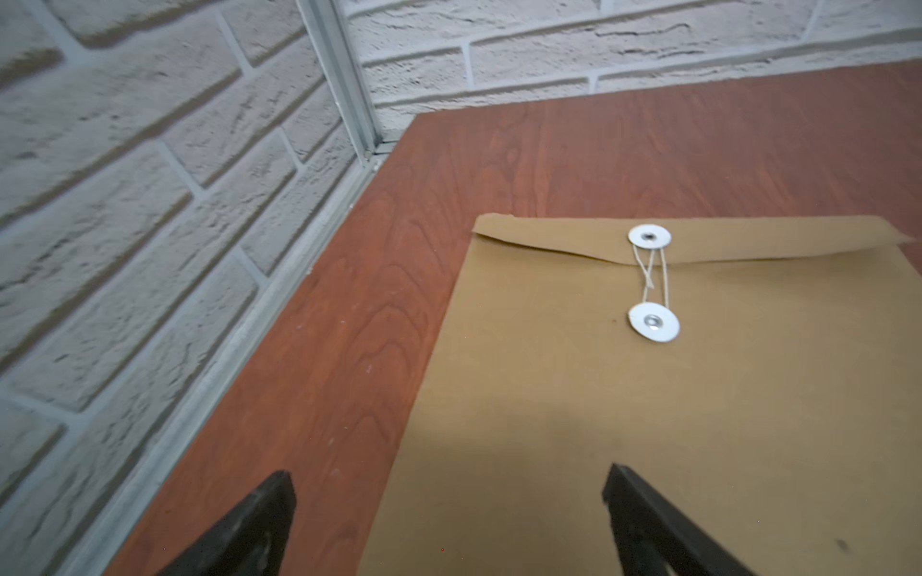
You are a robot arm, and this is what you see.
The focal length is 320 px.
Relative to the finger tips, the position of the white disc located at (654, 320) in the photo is higher.
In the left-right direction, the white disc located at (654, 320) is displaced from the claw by 0.11 meters right.
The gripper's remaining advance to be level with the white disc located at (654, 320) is 0.09 meters.
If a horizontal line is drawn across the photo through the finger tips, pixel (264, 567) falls below it.
